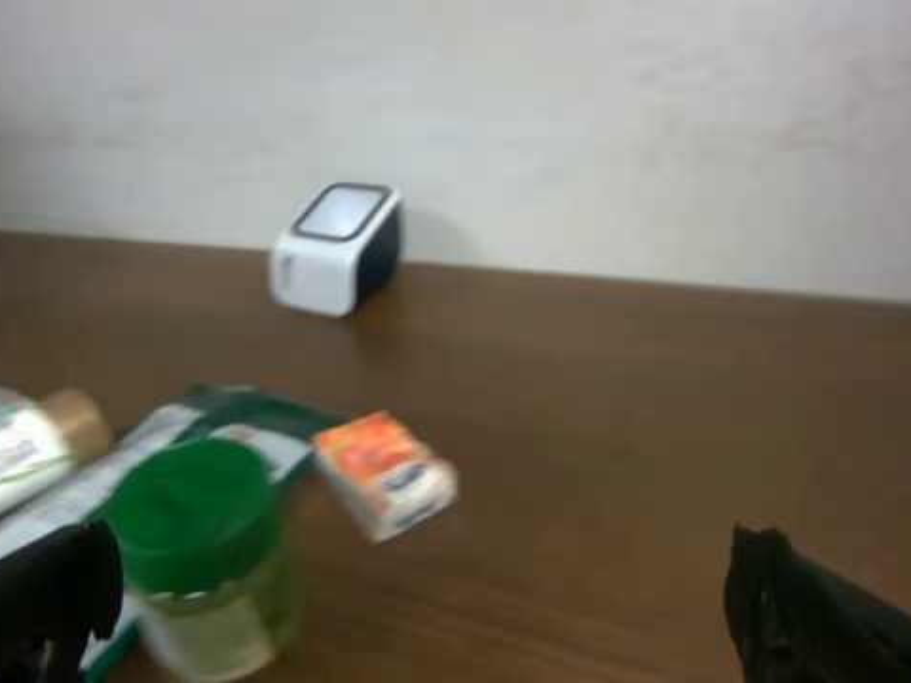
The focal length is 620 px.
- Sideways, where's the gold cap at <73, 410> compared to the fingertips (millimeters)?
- That's 203 mm to the left.
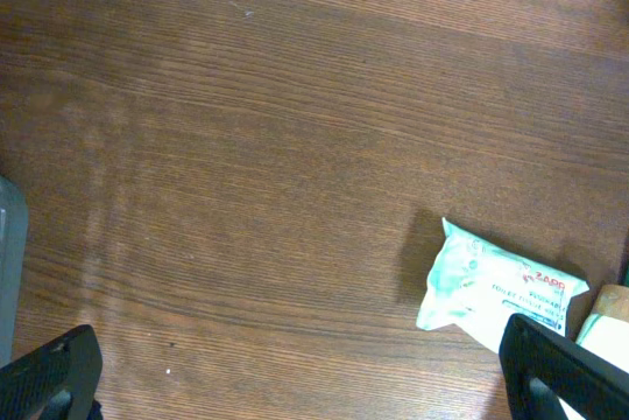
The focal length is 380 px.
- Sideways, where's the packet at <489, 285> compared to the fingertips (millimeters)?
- That's 140 mm to the right.
